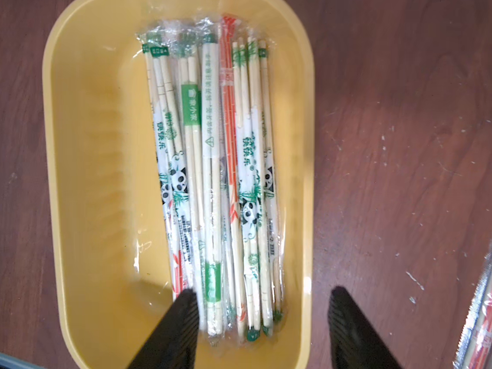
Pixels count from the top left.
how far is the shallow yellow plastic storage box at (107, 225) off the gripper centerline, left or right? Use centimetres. 12.5 to the left
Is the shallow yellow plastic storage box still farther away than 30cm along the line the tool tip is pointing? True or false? false
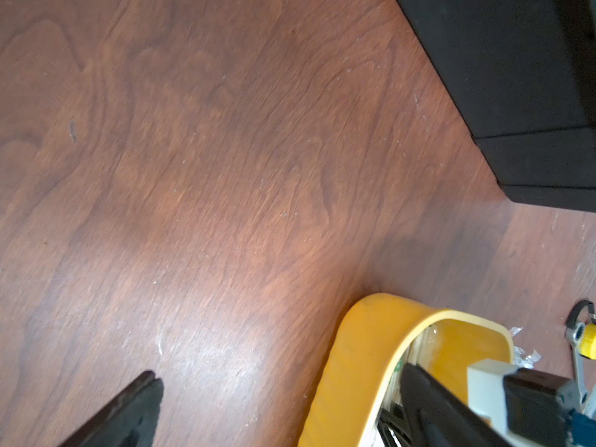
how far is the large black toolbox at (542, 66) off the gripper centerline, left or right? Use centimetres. 16.3 to the right
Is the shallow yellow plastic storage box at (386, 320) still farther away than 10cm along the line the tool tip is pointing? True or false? false
